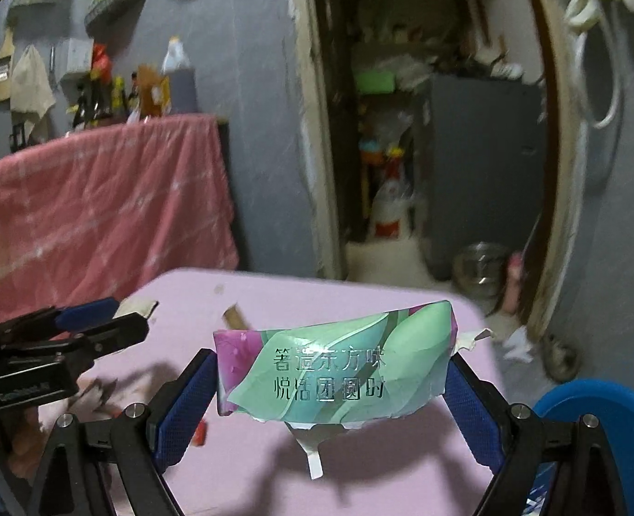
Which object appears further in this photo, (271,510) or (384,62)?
(384,62)

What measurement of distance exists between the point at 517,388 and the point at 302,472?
805 mm

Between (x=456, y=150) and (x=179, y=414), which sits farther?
(x=456, y=150)

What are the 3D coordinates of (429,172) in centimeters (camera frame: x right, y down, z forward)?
(45.0, -34.9, 104.2)

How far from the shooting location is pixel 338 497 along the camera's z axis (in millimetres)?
114

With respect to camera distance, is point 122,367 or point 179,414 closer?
point 179,414

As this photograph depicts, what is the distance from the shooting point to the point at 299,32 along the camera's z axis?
0.543 m

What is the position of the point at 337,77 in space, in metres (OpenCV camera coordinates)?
(0.096, -0.943, 1.256)

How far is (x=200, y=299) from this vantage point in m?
0.329

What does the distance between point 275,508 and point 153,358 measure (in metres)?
0.191

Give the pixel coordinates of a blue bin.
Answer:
[621,461]

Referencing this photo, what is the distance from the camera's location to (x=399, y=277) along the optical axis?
1.250 meters

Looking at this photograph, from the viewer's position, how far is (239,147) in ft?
2.321

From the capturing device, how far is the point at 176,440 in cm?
6.4

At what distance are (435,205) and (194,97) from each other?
893 millimetres

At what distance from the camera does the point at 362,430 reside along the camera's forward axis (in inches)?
6.16

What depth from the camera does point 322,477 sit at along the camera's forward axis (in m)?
0.128

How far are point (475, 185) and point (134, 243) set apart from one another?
3.536ft
